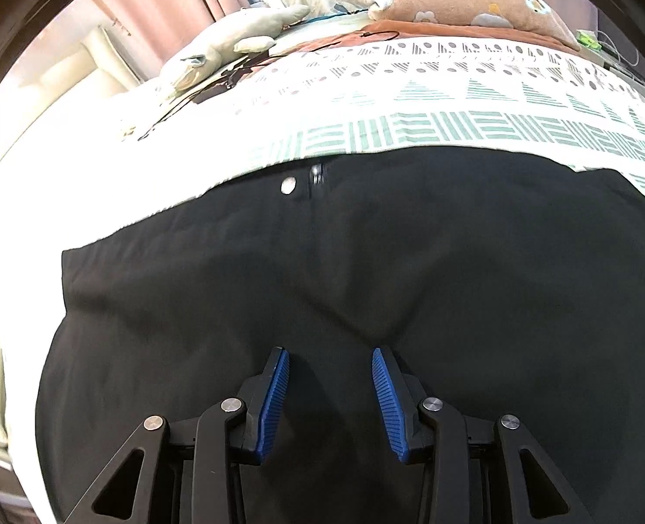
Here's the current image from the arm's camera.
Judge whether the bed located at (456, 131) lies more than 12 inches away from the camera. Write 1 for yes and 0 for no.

0

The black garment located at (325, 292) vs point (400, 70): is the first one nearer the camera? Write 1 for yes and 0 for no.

1

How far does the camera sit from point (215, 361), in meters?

Looks like 0.116 meters.

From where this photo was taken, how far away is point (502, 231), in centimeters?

Roughly 12.3 centimeters.

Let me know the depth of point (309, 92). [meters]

0.307 meters from the camera.

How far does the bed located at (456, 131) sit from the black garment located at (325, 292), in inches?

Around 7.2 inches.

